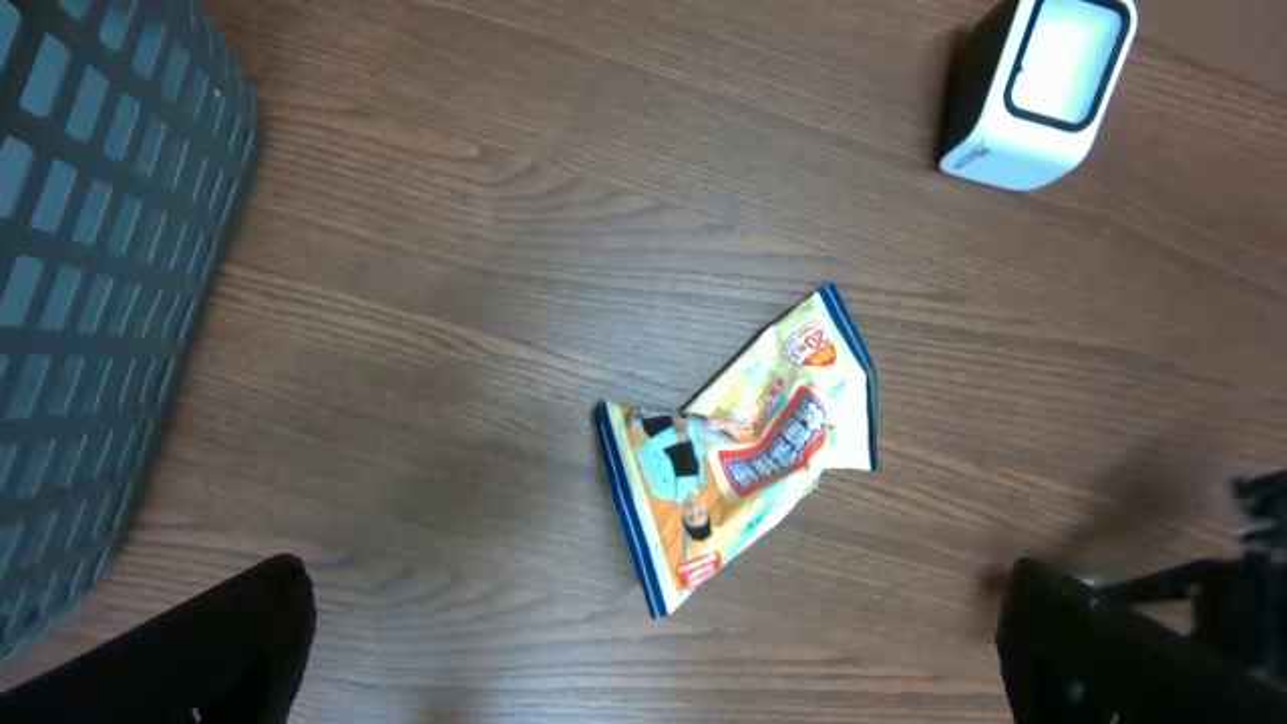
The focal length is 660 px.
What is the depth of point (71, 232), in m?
0.257
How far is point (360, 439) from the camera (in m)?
0.426
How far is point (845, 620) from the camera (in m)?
0.478
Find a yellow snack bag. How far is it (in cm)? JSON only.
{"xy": [716, 463], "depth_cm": 41.6}
